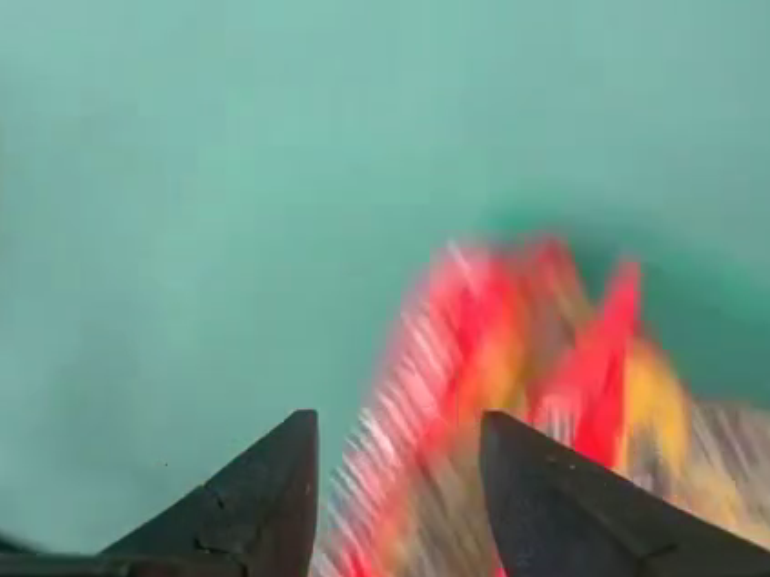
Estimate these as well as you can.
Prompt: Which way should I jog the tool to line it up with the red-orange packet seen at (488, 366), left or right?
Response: Right.

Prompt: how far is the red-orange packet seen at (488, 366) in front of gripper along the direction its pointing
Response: ~0.09 m.

